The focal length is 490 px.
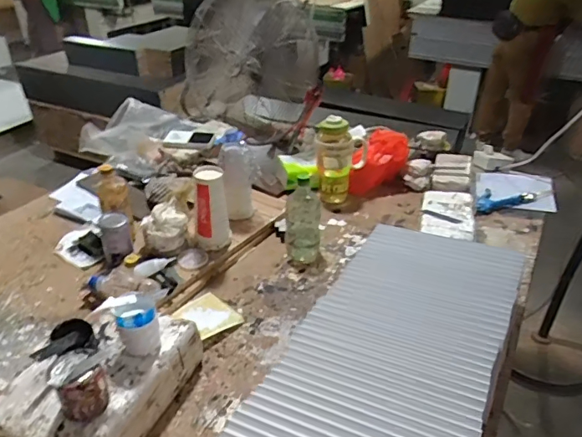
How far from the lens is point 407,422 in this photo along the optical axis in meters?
0.620

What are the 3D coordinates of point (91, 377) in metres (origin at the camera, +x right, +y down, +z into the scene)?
(-0.258, 0.205, 0.633)

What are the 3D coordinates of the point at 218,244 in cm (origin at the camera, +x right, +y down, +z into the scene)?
(-15.6, 5.7, 105.3)

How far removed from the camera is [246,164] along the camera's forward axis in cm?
112.6

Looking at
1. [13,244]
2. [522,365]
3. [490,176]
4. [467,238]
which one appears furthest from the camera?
[522,365]

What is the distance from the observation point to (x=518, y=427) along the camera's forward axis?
1.395 meters

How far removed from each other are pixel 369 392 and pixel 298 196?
0.479 meters

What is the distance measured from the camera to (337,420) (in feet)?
2.070

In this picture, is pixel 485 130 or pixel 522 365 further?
pixel 485 130

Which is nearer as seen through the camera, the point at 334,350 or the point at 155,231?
the point at 334,350

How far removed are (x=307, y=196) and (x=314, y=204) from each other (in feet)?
0.077

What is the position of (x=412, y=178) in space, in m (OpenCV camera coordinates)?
(0.319, -0.104, 1.283)

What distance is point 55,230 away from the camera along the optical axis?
1130 mm

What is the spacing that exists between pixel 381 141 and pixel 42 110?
201.1cm

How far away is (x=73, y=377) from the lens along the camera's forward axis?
626 millimetres

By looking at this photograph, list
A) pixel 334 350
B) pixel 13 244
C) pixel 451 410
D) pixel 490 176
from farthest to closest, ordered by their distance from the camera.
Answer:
pixel 490 176, pixel 13 244, pixel 334 350, pixel 451 410

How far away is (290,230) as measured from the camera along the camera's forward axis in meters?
1.048

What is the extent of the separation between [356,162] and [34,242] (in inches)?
30.85

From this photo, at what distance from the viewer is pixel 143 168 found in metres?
1.277

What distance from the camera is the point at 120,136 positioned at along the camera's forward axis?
1.356 m

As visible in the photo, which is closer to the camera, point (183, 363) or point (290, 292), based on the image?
point (183, 363)

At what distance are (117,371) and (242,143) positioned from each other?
0.572m

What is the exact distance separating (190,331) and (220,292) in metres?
0.212
